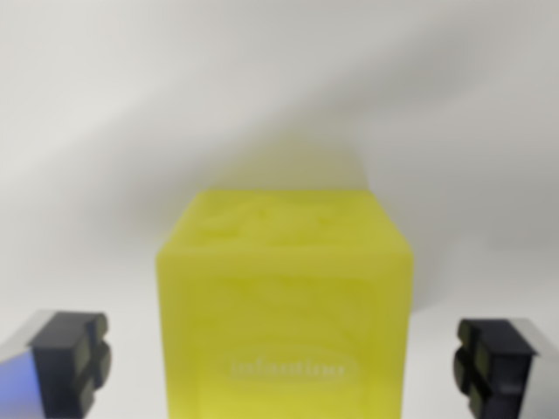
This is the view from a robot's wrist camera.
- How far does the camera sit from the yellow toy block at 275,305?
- 9.8 cm.
